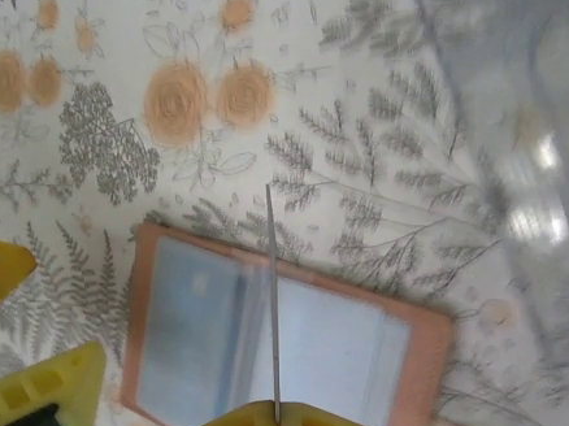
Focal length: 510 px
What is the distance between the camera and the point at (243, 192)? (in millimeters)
Roughly 234 millimeters.
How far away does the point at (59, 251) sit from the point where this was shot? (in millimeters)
About 304 millimeters.
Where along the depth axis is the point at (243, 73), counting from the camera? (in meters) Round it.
Close to 0.23 meters.
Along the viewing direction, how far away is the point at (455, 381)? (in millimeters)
Depth: 188 millimeters.
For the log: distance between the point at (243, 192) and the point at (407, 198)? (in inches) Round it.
3 inches or so.
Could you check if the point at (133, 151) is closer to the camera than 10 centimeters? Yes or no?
No.
